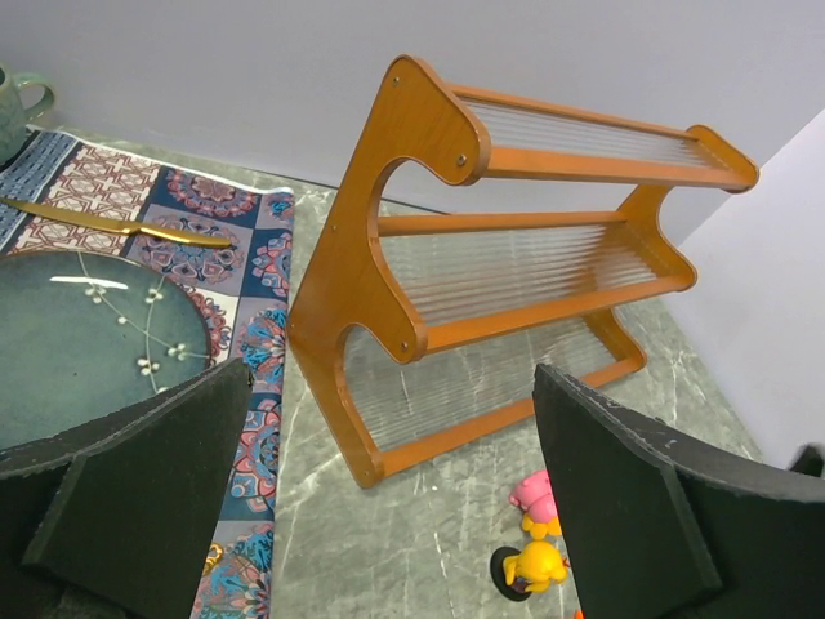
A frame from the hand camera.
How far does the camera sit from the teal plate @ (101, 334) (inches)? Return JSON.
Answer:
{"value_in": 17.1}
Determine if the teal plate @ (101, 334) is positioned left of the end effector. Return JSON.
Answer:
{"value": true}
